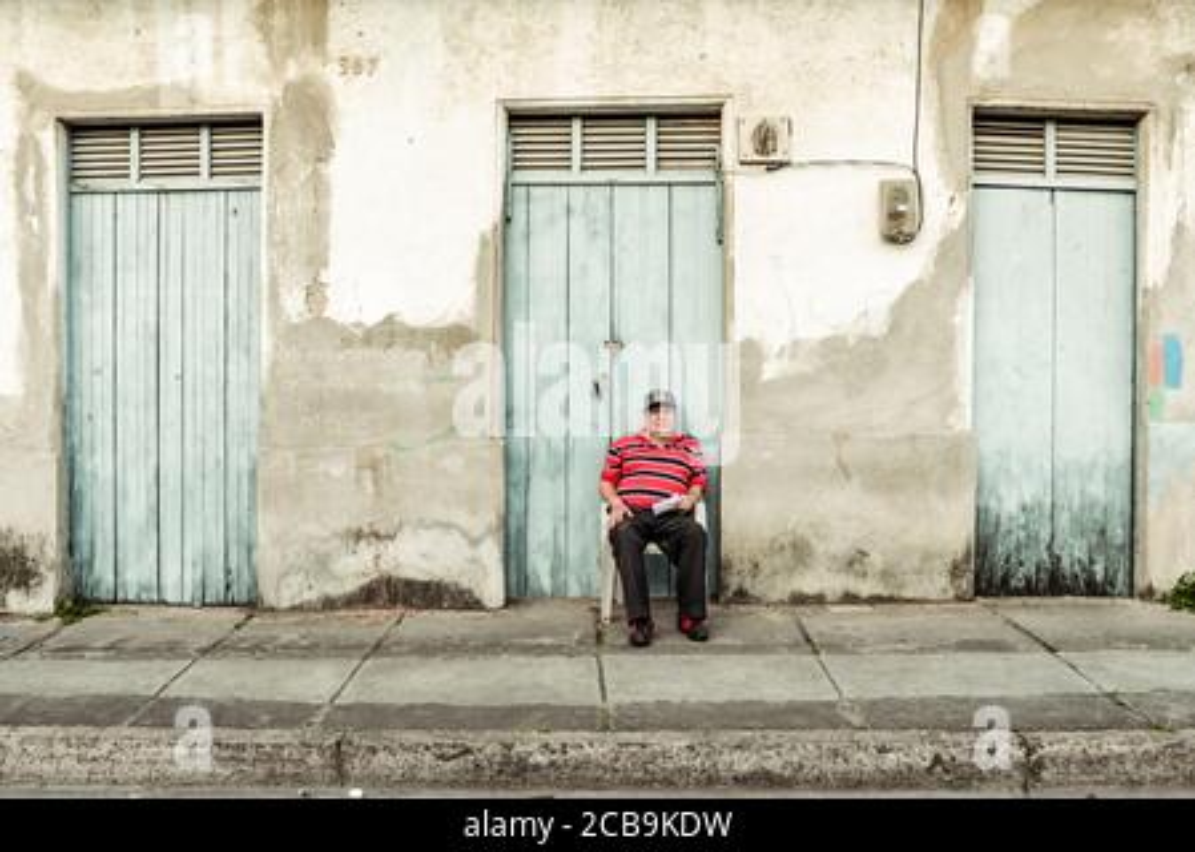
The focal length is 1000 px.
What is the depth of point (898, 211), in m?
6.27
